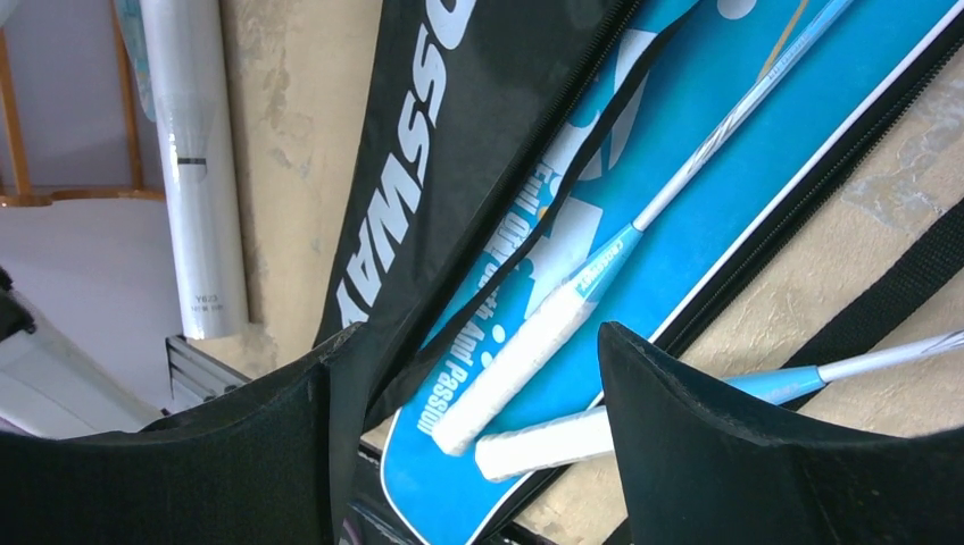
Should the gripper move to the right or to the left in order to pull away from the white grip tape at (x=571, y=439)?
left
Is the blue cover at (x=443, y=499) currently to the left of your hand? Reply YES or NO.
YES
